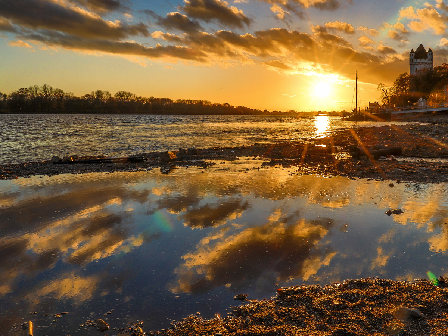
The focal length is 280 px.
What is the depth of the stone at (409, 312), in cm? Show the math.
Edge pixels: (397, 310), (425, 315)
Actual span ≈ 28.8 cm
Span in pixels = √((425 - 397)² + (315 - 310)²) = 28 px
Distance from the camera = focal length × actual span / span in pixels = 280 × 28.8 / 28 = 288.0 cm
